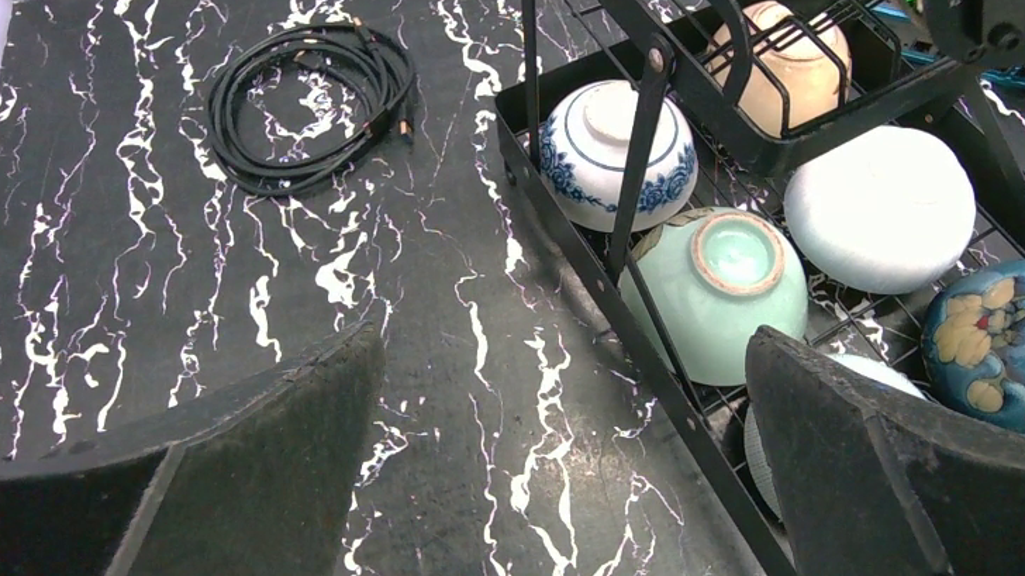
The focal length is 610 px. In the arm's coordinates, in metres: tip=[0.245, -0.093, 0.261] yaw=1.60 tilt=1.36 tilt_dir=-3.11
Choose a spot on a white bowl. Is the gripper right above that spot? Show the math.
White bowl: at (880, 211)
Spot straight below the gripper: (556, 482)
Error right in the picture ~ 0.192 m
Error up in the picture ~ 0.143 m
Picture right, in the arm's axes = (cos(yaw), sin(yaw)) = (cos(1.60), sin(1.60)) = (-0.029, 1.000)
Picture up, in the arm's axes = (-sin(yaw), cos(yaw)) = (-1.000, -0.029)
Move = error right * picture right + error up * picture up = 0.192 * (-0.029, 1.000) + 0.143 * (-1.000, -0.029) = (-0.149, 0.188) m
Target = tip + move = (0.245, -0.093) + (-0.149, 0.188) = (0.096, 0.095) m
Distance to move = sqrt((-0.149)**2 + 0.188**2) = 0.240 m
Lined up (within 0.02 m)? 0.240 >= 0.02, so no
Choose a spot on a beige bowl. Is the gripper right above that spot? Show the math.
Beige bowl: at (797, 64)
Spot straight below the gripper: (556, 482)
Error right in the picture ~ 0.158 m
Error up in the picture ~ 0.256 m
Picture right, in the arm's axes = (cos(yaw), sin(yaw)) = (cos(1.60), sin(1.60)) = (-0.029, 1.000)
Picture up, in the arm's axes = (-sin(yaw), cos(yaw)) = (-1.000, -0.029)
Move = error right * picture right + error up * picture up = 0.158 * (-0.029, 1.000) + 0.256 * (-1.000, -0.029) = (-0.261, 0.151) m
Target = tip + move = (0.245, -0.093) + (-0.261, 0.151) = (-0.016, 0.058) m
Distance to move = sqrt((-0.261)**2 + 0.151**2) = 0.302 m
Lined up (within 0.02 m)? 0.302 >= 0.02, so no
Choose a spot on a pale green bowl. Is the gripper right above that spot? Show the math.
Pale green bowl: at (718, 261)
Spot straight below the gripper: (556, 482)
Error right in the picture ~ 0.089 m
Error up in the picture ~ 0.107 m
Picture right, in the arm's axes = (cos(yaw), sin(yaw)) = (cos(1.60), sin(1.60)) = (-0.029, 1.000)
Picture up, in the arm's axes = (-sin(yaw), cos(yaw)) = (-1.000, -0.029)
Move = error right * picture right + error up * picture up = 0.089 * (-0.029, 1.000) + 0.107 * (-1.000, -0.029) = (-0.110, 0.086) m
Target = tip + move = (0.245, -0.093) + (-0.110, 0.086) = (0.135, -0.007) m
Distance to move = sqrt((-0.110)**2 + 0.086**2) = 0.140 m
Lined up (within 0.02 m)? 0.140 >= 0.02, so no
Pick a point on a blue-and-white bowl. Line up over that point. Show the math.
Blue-and-white bowl: at (590, 123)
Spot straight below the gripper: (556, 482)
Error right in the picture ~ 0.018 m
Error up in the picture ~ 0.207 m
Picture right, in the arm's axes = (cos(yaw), sin(yaw)) = (cos(1.60), sin(1.60)) = (-0.029, 1.000)
Picture up, in the arm's axes = (-sin(yaw), cos(yaw)) = (-1.000, -0.029)
Move = error right * picture right + error up * picture up = 0.018 * (-0.029, 1.000) + 0.207 * (-1.000, -0.029) = (-0.208, 0.012) m
Target = tip + move = (0.245, -0.093) + (-0.208, 0.012) = (0.037, -0.081) m
Distance to move = sqrt((-0.208)**2 + 0.012**2) = 0.208 m
Lined up before the move (within 0.02 m)? 0.208 >= 0.02, so no
